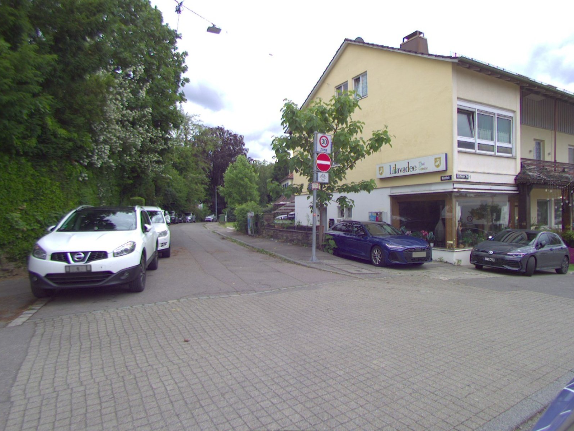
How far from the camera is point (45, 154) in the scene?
8.93m

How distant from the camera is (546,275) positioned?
432 inches

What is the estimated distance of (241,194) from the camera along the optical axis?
46.1m

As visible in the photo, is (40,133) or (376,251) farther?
(376,251)

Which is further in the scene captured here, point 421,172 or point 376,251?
point 421,172

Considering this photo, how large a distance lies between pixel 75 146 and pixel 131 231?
4.60 metres

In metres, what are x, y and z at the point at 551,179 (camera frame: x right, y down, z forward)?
(11.23, -1.46, 15.00)

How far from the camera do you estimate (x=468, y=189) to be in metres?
13.1

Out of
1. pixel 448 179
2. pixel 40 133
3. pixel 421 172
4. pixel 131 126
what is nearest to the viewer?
pixel 40 133

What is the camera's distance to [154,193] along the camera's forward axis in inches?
1479

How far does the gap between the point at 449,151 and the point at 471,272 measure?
4.40 meters

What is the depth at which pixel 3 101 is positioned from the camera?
6449 mm

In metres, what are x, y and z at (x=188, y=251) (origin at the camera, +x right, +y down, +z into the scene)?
(-3.58, 1.29, 13.10)

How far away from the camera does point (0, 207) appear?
7.68 m

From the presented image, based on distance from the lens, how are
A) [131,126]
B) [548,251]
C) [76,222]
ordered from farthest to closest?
[131,126] → [548,251] → [76,222]

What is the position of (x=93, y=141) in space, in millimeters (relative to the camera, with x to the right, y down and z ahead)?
(-6260, -2300, 11555)

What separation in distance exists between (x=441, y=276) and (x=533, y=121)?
13.4 meters

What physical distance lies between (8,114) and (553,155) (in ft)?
77.2

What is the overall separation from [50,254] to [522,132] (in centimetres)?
2009

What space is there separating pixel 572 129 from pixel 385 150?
42.3ft

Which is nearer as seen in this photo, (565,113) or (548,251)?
(548,251)

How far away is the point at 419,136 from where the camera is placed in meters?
14.0

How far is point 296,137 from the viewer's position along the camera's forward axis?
43.0ft
